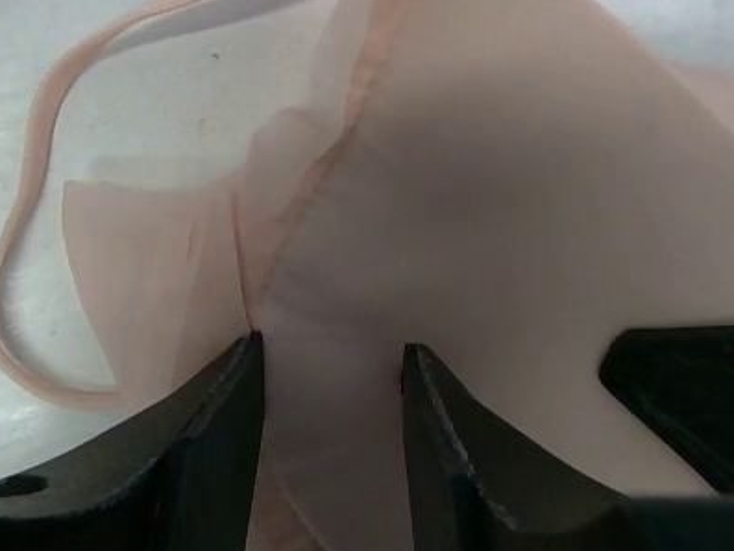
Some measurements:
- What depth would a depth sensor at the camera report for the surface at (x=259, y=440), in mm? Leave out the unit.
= 145
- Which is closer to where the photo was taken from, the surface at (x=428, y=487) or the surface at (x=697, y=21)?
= surface at (x=428, y=487)
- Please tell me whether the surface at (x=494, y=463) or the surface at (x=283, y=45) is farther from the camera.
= surface at (x=283, y=45)
